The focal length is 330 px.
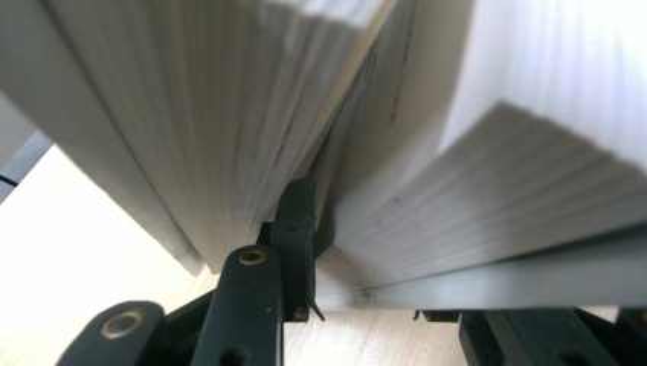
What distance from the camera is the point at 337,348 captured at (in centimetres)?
19.0

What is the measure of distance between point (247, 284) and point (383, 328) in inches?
5.87

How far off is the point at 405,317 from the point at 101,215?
0.272 m

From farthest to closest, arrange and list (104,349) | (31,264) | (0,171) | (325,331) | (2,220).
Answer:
(0,171), (2,220), (31,264), (325,331), (104,349)

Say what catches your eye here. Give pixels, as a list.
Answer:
- grey cover (521, 270)
- pages (231, 115)

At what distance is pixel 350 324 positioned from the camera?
19.4 centimetres

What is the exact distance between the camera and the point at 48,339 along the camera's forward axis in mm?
252

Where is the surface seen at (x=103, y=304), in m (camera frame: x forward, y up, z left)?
(0.252, -0.093, 0.169)

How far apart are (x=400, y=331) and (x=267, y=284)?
0.148 meters

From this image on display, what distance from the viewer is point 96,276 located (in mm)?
266

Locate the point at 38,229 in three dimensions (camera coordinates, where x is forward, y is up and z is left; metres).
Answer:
(0.313, -0.044, 0.271)

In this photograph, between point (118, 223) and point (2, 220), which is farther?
point (2, 220)

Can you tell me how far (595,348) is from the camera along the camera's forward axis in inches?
1.95

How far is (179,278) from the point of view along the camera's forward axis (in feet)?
0.793

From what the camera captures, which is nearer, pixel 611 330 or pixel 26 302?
pixel 611 330

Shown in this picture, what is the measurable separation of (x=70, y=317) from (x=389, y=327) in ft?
0.802

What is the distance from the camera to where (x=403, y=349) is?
180mm

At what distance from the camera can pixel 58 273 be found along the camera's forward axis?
0.918 ft
